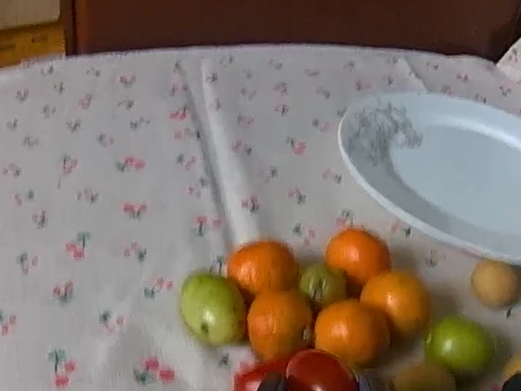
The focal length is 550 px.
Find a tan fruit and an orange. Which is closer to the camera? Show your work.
Tan fruit: at (495, 283), depth ~ 27.7 cm
Orange: at (348, 329), depth ~ 22.8 cm
Depths: 22.8 < 27.7
Closer to the camera: orange
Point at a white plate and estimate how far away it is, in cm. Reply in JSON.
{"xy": [470, 174], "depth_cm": 37.1}
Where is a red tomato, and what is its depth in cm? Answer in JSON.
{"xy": [320, 381], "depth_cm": 14.5}
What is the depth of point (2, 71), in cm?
37.9
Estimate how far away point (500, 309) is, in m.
0.287
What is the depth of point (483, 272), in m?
0.281
